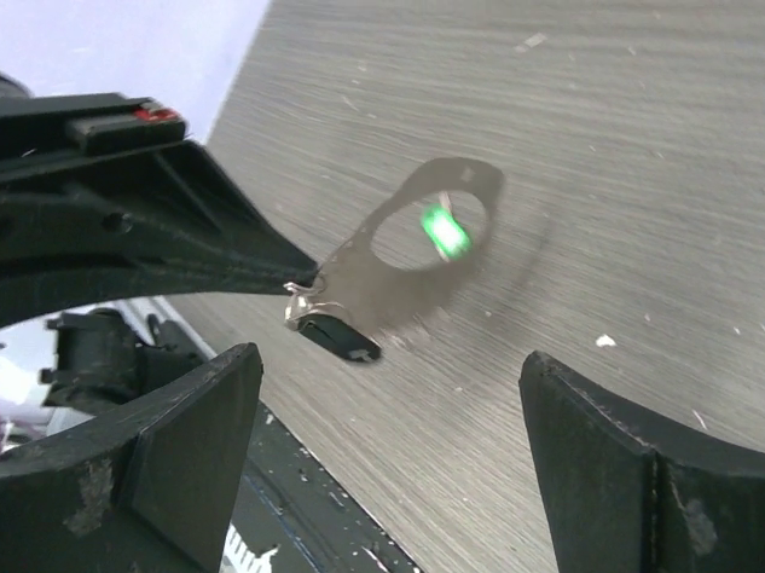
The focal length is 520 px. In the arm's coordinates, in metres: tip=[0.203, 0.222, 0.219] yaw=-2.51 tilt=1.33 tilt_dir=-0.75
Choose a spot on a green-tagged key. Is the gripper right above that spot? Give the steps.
Green-tagged key: at (452, 242)
Where the gripper would land: (606, 434)
Error right in the image ≈ -0.088 m
Error up in the image ≈ 0.150 m
Image right, in the arm's axes = (cos(yaw), sin(yaw)) = (cos(-2.51), sin(-2.51)) = (-0.807, -0.590)
Image up, in the arm's axes = (-sin(yaw), cos(yaw)) = (0.590, -0.807)
Move = error right × image right + error up × image up = -0.088 × (-0.807, -0.590) + 0.150 × (0.590, -0.807) = (0.160, -0.069) m
New position = tip + move = (0.203, 0.222) + (0.160, -0.069) = (0.363, 0.153) m
Distance to move = √(0.160² + (-0.069)²) = 0.174 m
Lined up (within 0.02 m)? 0.174 ≥ 0.02, so no
